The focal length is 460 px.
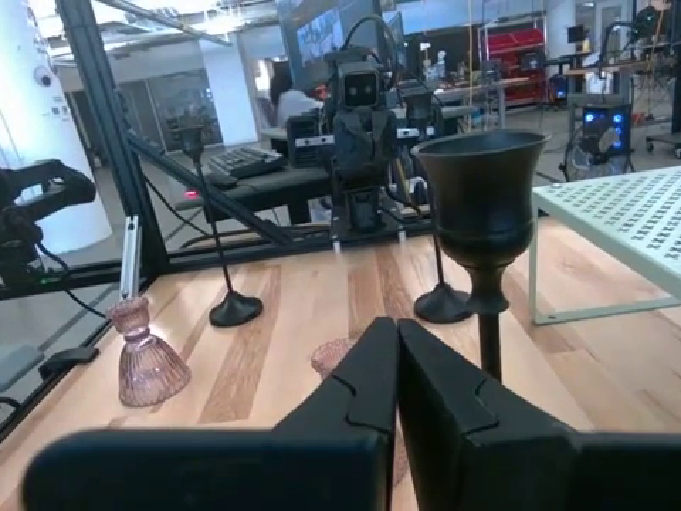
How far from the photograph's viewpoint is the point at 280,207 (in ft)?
3.436

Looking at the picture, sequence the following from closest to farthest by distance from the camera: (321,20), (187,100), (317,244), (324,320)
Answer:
(324,320) → (317,244) → (321,20) → (187,100)

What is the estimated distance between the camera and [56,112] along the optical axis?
3454mm

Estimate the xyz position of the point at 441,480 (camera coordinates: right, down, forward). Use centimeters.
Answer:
(1.5, 3.4, 6.8)

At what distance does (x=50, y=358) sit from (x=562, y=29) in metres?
4.632

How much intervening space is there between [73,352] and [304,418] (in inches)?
22.47

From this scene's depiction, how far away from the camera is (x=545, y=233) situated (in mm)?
654

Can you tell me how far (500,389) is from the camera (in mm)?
69

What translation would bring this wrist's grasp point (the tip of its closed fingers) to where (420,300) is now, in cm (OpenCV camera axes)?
(7.8, 3.2, 41.7)

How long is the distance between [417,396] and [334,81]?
0.555 meters

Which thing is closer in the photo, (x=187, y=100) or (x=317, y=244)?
(x=317, y=244)

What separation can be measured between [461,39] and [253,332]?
418.7 centimetres

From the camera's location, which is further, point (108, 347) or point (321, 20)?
point (321, 20)

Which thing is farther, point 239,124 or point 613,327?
point 239,124

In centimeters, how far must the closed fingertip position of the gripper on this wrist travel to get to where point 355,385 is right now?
3.9

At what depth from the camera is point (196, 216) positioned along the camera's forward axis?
2.716 feet

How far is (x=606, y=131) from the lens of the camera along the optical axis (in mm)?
3219

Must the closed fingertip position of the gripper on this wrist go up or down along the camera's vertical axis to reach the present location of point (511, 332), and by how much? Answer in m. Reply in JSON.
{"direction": "down", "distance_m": 0.055}

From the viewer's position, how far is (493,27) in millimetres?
4101

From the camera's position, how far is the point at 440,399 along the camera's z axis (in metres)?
0.068

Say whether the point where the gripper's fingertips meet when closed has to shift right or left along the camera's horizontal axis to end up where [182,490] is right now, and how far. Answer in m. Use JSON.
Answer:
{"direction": "left", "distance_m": 0.026}

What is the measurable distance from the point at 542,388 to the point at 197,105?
4.004m

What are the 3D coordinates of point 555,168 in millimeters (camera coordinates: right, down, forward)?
(1651, -669, 3489)

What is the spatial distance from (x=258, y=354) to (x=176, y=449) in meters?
0.460

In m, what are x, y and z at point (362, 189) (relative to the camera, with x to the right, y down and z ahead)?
(0.036, -0.104, 0.732)

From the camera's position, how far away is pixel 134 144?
27.69 inches

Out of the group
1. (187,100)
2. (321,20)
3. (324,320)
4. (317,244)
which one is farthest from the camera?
(187,100)
